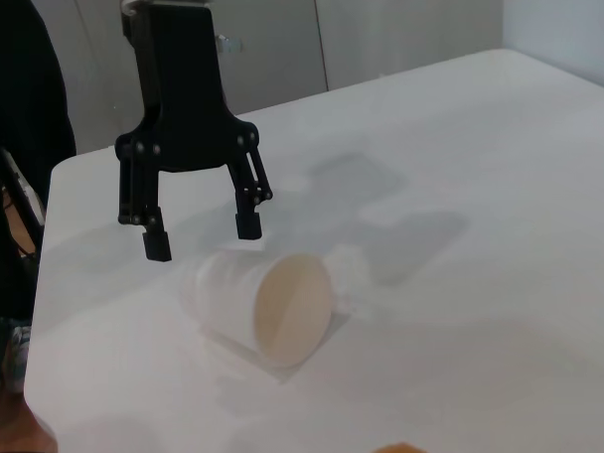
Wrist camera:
what depth is the surface at <481, 357> at
1: 12 cm
2: 36 cm
3: 21 cm
Answer:
2
Find out if the surface at <410, 193> is farther than 40 cm from the camera
1: No
2: Yes
Answer:
2
depth of the surface at <284, 87>
1: 113 cm
2: 193 cm
Answer:
2
How much is the distance from the surface at <310, 418> to the surface at <410, 193>?
1: 61 cm
2: 39 cm
3: 25 cm
4: 16 cm
Answer:
3
Estimate the camera's range to the surface at <52, 304>.
1: 117 cm
2: 28 cm
3: 73 cm
4: 46 cm
Answer:
4
